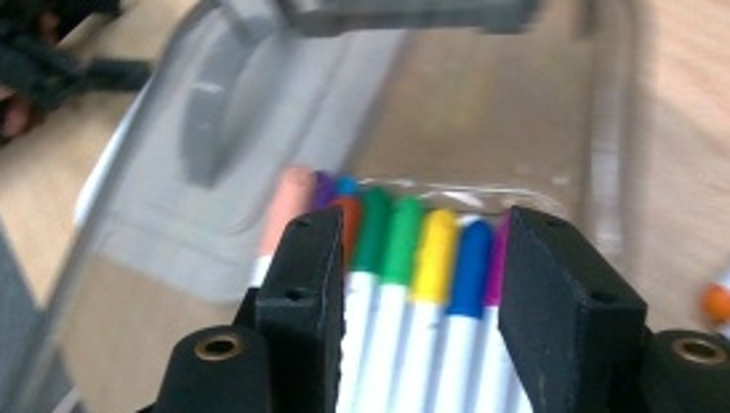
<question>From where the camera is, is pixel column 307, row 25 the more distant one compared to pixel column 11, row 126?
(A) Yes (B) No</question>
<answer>B</answer>
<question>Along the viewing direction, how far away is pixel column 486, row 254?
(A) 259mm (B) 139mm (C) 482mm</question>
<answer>A</answer>
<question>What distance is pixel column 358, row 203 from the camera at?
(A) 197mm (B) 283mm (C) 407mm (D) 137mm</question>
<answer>B</answer>
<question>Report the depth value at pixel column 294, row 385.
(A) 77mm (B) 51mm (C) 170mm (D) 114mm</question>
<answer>A</answer>
